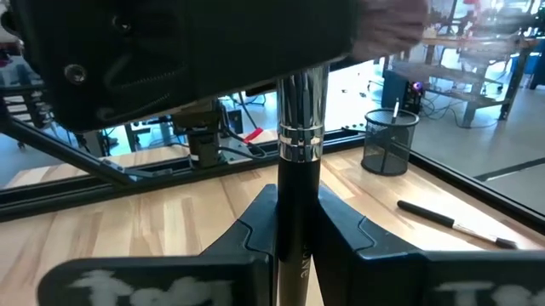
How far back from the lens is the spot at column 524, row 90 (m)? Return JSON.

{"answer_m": 3.90}

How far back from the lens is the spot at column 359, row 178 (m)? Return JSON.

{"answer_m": 0.48}

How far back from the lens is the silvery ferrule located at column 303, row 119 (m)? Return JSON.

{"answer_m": 0.07}

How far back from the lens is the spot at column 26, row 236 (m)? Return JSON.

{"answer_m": 0.37}

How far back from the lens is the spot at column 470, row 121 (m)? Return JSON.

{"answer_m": 2.79}

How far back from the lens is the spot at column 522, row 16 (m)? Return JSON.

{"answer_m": 2.57}

